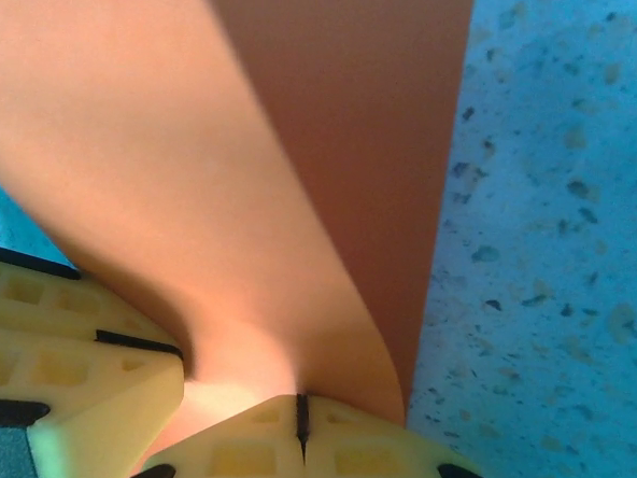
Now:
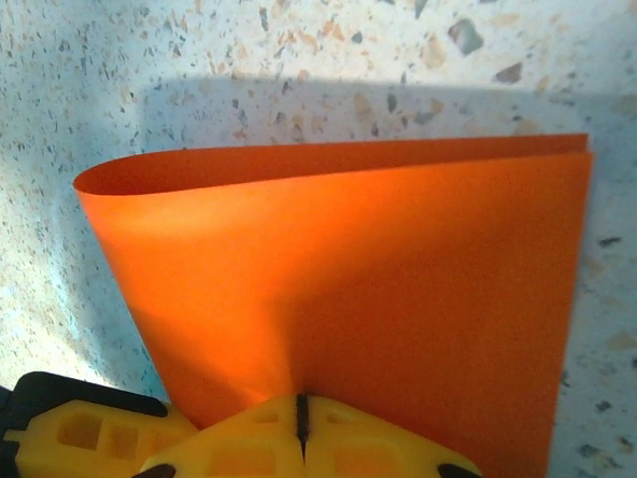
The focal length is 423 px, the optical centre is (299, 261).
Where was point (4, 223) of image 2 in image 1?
out of view
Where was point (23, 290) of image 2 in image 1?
out of view
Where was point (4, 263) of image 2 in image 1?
out of view
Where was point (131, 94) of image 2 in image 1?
out of view
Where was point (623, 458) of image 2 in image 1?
[488, 164]
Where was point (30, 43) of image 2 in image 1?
out of view
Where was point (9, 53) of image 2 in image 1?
out of view
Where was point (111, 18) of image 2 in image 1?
out of view
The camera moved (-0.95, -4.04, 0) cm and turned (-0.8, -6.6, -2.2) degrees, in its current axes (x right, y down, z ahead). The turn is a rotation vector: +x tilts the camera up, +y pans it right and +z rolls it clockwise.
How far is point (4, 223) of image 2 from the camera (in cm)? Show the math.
In image 1: out of view, so can't triangulate
Depth by eye ≈ 18.8 cm
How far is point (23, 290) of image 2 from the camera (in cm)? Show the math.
In image 1: out of view, so can't triangulate
Depth by eye ≈ 19.9 cm
